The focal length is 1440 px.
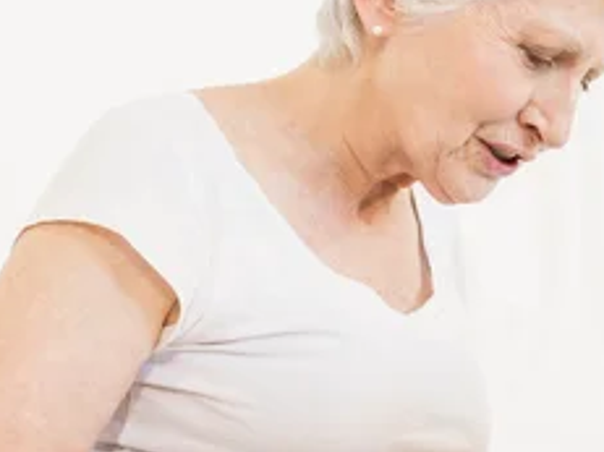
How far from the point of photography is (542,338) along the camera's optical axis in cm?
247

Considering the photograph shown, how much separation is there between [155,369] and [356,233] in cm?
27

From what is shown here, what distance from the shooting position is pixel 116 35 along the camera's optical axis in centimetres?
186

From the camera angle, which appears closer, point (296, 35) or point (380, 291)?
point (380, 291)

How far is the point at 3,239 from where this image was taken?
1649 mm

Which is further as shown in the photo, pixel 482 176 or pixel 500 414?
pixel 500 414

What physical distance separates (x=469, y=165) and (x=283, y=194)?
0.63 feet

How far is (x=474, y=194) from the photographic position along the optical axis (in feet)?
4.60

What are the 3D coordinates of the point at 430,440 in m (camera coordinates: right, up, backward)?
(0.12, -0.20, -1.33)

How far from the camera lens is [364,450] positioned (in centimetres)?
128

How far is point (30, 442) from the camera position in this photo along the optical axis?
3.41 feet

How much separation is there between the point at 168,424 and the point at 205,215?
0.18 m

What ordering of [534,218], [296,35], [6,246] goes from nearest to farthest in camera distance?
[6,246] → [296,35] → [534,218]

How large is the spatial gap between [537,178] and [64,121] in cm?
110

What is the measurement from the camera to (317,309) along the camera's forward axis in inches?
48.4

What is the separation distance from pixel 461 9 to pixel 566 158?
1.33 metres

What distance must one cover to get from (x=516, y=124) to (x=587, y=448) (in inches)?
47.3

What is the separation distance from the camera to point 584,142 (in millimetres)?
2665

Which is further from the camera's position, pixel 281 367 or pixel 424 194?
pixel 424 194

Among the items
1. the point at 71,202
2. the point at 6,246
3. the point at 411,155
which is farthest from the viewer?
the point at 6,246

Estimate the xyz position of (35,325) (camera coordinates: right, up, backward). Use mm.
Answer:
(-192, -72, -1069)

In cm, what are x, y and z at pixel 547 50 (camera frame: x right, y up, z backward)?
(23, 16, -134)

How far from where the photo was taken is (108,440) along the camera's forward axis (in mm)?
1256
